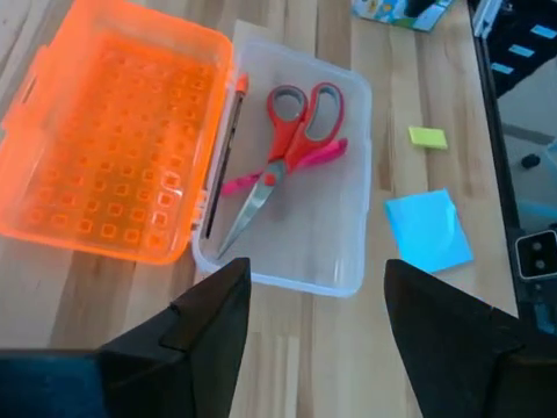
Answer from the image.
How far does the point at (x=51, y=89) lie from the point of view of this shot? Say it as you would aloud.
thirty-one centimetres
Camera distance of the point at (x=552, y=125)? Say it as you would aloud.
one hundred ninety-six centimetres
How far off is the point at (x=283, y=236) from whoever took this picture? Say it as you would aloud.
thirty-three centimetres
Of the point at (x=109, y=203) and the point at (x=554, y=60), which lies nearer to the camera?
the point at (x=109, y=203)
